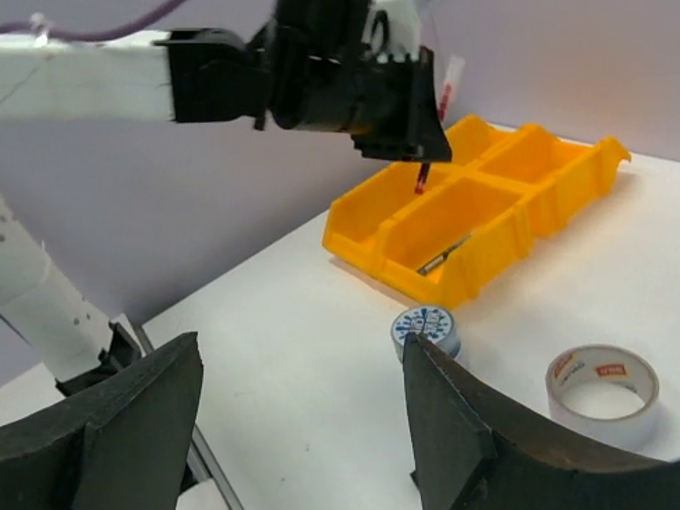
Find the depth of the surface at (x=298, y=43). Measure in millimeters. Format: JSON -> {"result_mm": 405}
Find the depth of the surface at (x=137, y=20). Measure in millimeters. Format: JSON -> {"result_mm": 724}
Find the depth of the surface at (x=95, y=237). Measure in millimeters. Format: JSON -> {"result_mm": 787}
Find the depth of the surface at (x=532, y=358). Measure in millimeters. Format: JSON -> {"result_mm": 552}
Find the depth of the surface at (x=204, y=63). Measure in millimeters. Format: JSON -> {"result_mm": 385}
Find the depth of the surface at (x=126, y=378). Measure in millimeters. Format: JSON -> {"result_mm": 105}
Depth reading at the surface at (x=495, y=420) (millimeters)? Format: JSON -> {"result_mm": 87}
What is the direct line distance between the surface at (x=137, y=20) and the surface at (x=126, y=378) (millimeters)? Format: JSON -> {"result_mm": 740}
